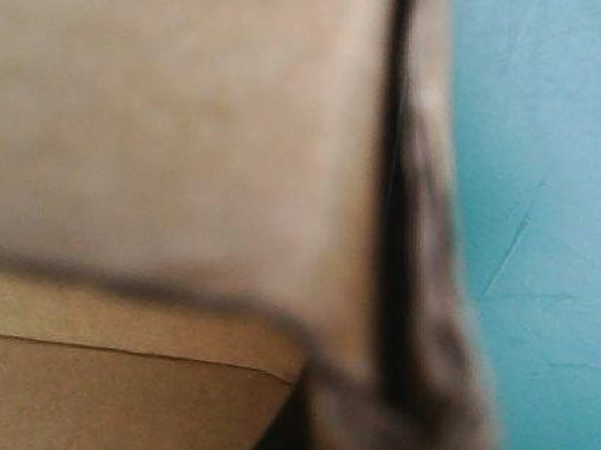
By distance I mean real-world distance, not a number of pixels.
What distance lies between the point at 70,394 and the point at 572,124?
16.0 cm

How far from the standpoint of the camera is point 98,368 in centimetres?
20.9

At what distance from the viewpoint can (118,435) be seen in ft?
0.680

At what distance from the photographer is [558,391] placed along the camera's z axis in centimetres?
21.8

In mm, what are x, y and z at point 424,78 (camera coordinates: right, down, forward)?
(35, -42, 206)

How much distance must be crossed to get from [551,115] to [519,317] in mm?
61

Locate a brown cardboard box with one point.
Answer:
(146, 89)

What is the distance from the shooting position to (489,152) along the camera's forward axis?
20.8 centimetres

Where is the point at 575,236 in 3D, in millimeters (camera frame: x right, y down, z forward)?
(80, 3, 209)

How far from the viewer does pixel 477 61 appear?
203 millimetres

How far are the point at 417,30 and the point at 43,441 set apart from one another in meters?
0.154

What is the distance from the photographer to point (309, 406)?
0.339ft

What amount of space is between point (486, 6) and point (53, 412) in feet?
0.540

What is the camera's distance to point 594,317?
0.697 ft

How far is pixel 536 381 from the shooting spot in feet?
0.718
